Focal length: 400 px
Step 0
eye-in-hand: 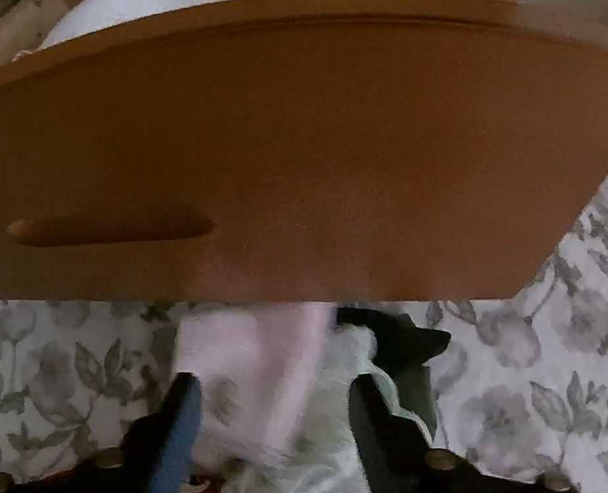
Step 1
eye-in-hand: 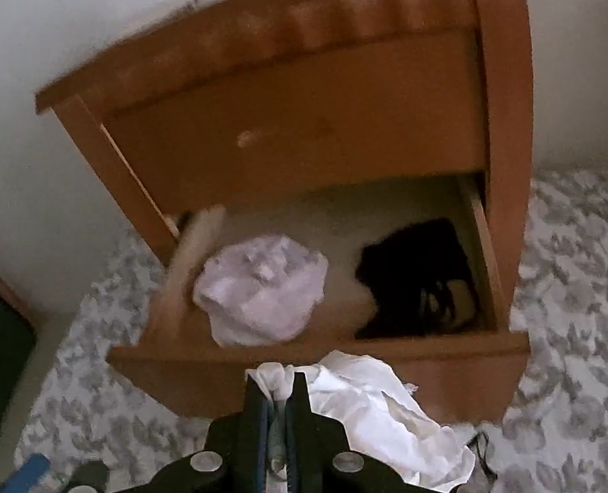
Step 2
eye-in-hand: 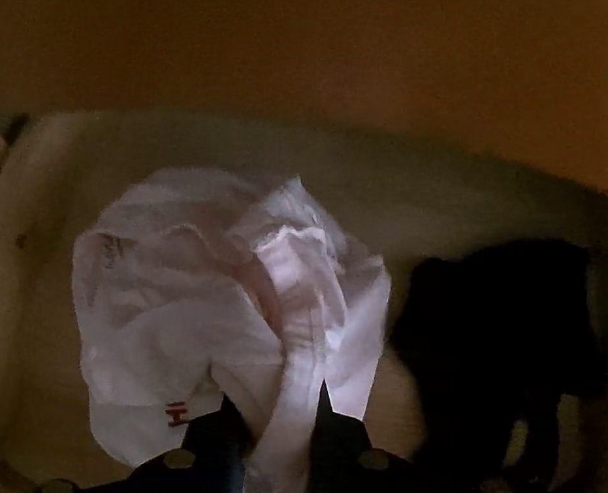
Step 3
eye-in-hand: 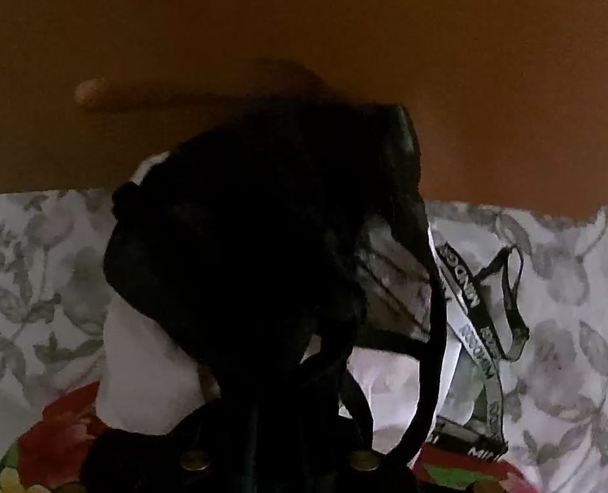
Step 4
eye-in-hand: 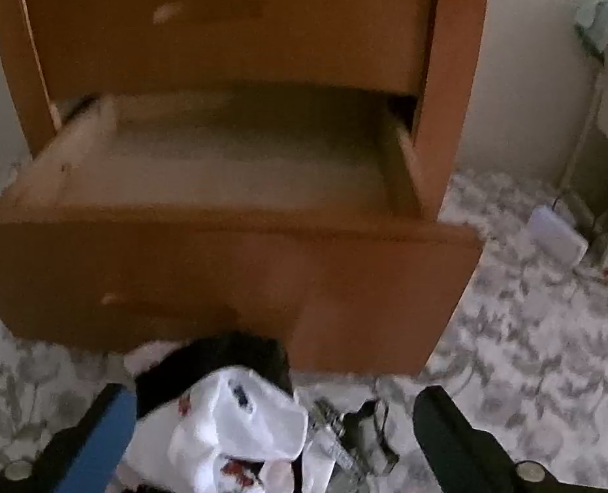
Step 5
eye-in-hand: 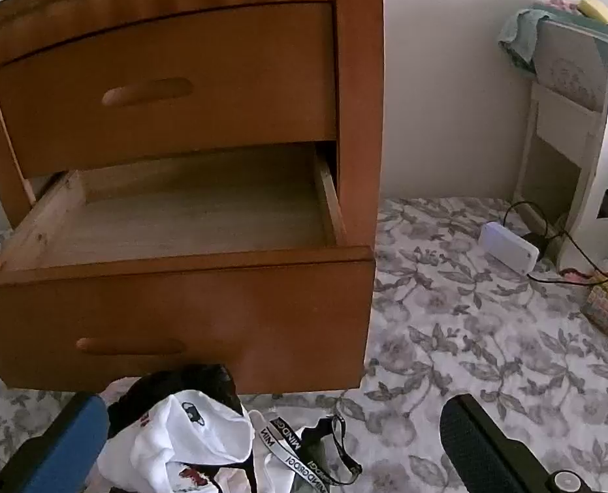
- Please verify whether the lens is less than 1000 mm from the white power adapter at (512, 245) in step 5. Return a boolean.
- True
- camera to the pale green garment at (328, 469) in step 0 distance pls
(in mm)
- It's roughly 180 mm from the lens.
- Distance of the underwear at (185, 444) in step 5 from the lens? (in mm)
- 245 mm or so.
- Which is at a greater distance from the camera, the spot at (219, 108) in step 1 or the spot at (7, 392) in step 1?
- Looks like the spot at (7, 392) in step 1.
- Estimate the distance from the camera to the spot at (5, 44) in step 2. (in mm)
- Maybe 97 mm.
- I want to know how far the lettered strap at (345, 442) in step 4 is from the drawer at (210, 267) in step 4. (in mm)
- About 197 mm apart.
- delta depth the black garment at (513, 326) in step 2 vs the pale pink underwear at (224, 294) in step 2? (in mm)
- Close to 70 mm.
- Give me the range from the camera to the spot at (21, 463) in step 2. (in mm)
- 153 mm.
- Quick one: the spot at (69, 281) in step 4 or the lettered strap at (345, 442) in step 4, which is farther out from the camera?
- Probably the lettered strap at (345, 442) in step 4.
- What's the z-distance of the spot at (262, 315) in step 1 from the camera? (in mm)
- I'd say 404 mm.
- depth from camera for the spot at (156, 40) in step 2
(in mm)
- 98 mm or so.
